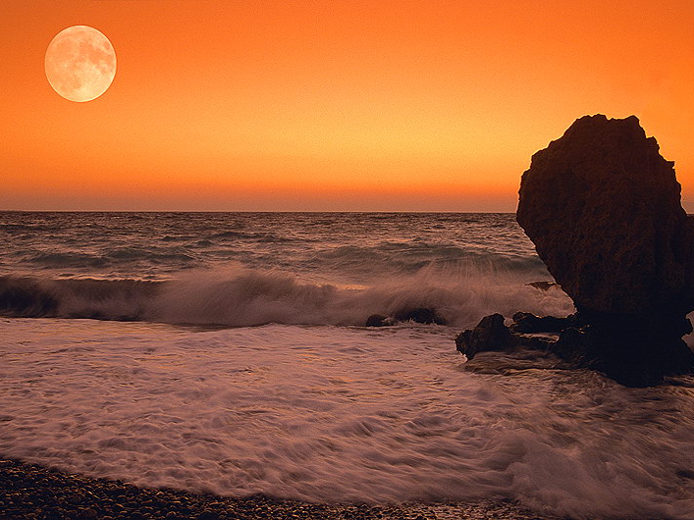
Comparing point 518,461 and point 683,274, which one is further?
point 683,274

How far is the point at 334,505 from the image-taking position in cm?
335

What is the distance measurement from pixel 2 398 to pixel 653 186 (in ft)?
22.6

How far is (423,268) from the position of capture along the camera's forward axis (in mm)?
18313

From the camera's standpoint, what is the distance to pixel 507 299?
11278mm

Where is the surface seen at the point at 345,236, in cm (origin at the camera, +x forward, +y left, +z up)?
(3098, 11, 129)

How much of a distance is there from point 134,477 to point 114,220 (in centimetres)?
6165

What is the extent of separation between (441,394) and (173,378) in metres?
2.82

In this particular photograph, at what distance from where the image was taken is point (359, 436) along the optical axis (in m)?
4.41

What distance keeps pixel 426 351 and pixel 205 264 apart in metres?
13.1

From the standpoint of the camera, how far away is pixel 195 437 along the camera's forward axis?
4262 mm

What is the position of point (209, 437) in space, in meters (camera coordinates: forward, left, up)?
(4.27, 1.06, -1.37)

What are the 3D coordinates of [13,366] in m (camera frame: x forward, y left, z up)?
(6.26, 3.79, -1.21)

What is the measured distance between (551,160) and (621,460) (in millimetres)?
3773

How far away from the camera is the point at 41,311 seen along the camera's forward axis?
1197 cm

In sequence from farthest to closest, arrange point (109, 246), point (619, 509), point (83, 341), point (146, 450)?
point (109, 246) → point (83, 341) → point (146, 450) → point (619, 509)

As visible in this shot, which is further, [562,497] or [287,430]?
[287,430]

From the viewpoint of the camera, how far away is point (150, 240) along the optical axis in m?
26.8

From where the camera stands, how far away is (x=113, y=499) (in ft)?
10.8

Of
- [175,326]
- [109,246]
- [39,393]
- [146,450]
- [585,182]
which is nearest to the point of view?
[146,450]

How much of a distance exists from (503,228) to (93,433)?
40923 millimetres

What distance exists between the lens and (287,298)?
12187 millimetres

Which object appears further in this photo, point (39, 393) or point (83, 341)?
point (83, 341)
